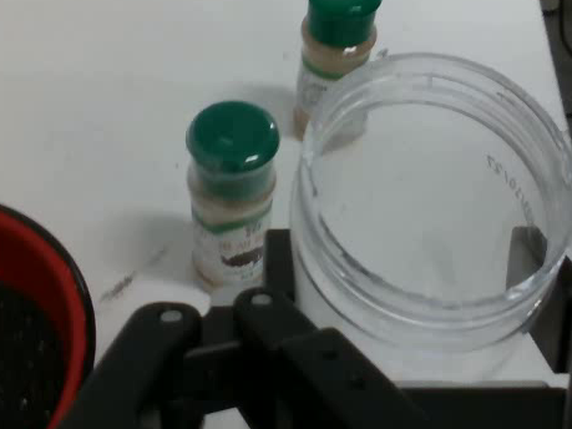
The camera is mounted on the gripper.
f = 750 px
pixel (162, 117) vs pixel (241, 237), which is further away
pixel (162, 117)
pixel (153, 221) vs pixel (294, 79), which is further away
pixel (294, 79)
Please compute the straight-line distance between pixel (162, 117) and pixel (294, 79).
approximately 8.4 cm
